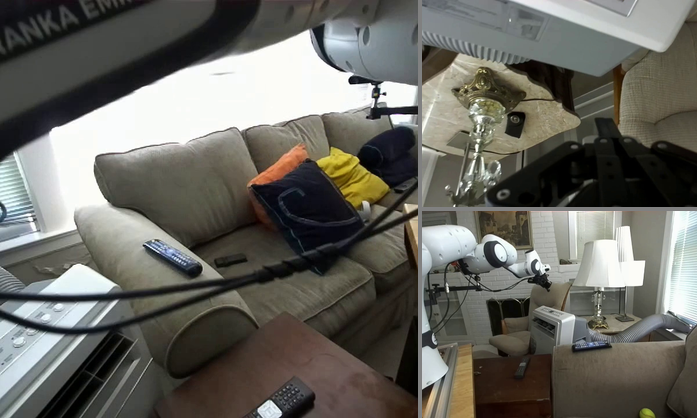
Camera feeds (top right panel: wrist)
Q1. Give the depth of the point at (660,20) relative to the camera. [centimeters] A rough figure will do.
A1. The point at (660,20) sits about 25 centimeters away.

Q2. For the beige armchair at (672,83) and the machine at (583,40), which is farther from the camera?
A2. Farther: the beige armchair

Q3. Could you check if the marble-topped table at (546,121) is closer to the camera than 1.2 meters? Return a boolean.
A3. true

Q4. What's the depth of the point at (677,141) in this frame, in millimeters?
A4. That's 556 millimeters.

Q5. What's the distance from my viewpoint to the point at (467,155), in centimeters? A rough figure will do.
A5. About 95 centimeters.

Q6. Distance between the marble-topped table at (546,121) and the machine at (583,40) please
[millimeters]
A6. Somewhere around 631 millimeters.

